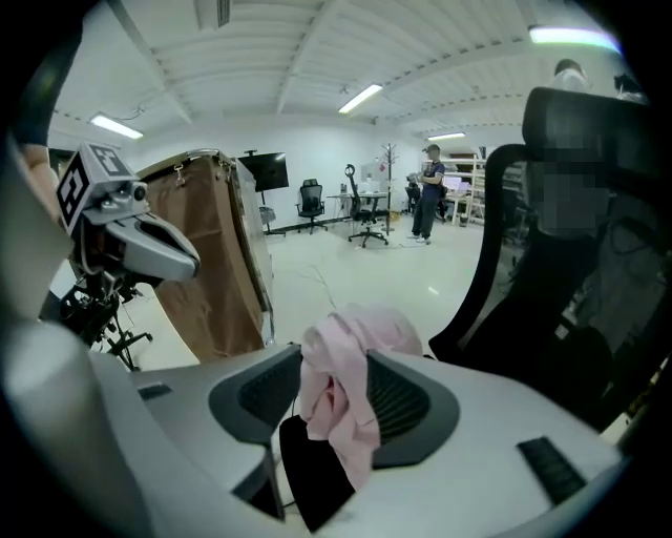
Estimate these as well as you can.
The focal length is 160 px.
In the real scene, the laundry cart at x=214, y=262 and the spot at x=435, y=234 are separated by 11.6 feet, point to point.
In the real scene, the spot at x=273, y=276 and the spot at x=239, y=168 are separated by 4.2 feet, point to point.
In the real scene, the spot at x=277, y=303 and the spot at x=317, y=234 are separated by 7.0 feet, point to point.
In the real scene, the spot at x=473, y=190 and the spot at x=333, y=223 are separated by 13.7 feet, point to point.
From the look of it, the laundry cart at x=214, y=262 is 1.6 feet from the camera.
